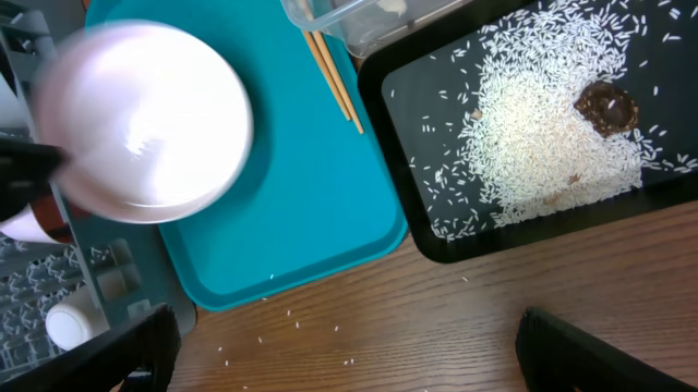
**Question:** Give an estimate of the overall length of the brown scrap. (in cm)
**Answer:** Roughly 4.4 cm.

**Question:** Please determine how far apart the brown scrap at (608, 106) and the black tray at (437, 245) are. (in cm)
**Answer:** Roughly 17.0 cm.

